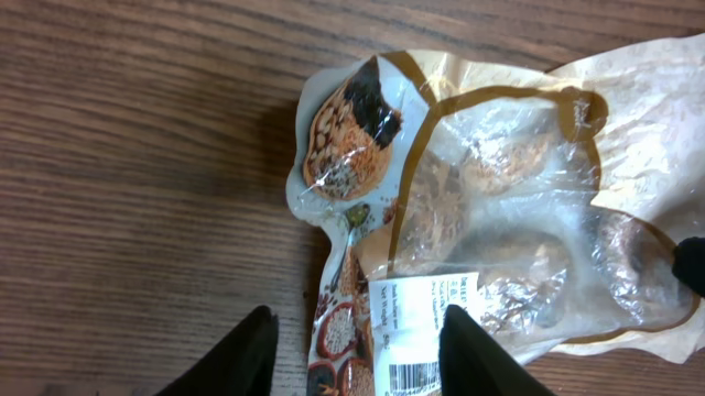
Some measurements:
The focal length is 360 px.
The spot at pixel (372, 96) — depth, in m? Roughly 0.108 m.
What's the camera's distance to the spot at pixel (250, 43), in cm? Roughly 12.8 cm.
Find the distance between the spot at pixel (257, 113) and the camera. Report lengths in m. Looks like 0.133 m.
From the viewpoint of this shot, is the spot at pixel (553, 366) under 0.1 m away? no
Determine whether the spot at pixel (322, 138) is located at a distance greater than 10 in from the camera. no
